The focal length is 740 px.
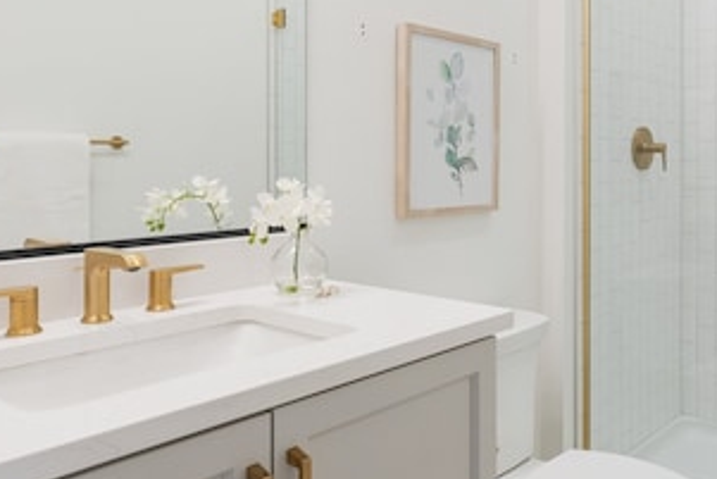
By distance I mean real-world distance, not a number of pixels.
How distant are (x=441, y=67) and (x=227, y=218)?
2.18 ft

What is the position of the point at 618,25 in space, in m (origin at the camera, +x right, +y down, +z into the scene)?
(0.82, -0.68, 2.19)

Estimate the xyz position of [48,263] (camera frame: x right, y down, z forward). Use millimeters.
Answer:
(-463, 26, 1268)

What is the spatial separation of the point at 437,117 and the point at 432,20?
0.24 metres

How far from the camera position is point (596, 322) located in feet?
7.47

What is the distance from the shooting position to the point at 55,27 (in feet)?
4.06

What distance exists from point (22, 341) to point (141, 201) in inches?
12.6

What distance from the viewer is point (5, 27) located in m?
1.19

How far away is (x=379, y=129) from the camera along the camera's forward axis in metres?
1.71

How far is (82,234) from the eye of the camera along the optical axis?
132cm

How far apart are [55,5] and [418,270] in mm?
973

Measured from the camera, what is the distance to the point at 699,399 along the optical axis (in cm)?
248

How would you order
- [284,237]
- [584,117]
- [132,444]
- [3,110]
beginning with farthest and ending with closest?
1. [584,117]
2. [284,237]
3. [3,110]
4. [132,444]

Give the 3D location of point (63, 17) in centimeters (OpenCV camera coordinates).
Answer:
(-46, -36, 125)

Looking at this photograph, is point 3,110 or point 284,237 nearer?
point 3,110

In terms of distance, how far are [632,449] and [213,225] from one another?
1.65 metres

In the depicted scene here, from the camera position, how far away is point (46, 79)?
4.08 feet

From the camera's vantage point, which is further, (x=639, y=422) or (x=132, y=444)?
(x=639, y=422)

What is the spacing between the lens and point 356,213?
1.68 meters

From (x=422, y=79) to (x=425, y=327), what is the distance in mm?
818

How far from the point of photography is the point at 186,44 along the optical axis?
4.62 feet

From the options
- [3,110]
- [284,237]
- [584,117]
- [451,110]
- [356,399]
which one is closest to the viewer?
[356,399]

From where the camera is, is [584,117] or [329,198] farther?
[584,117]
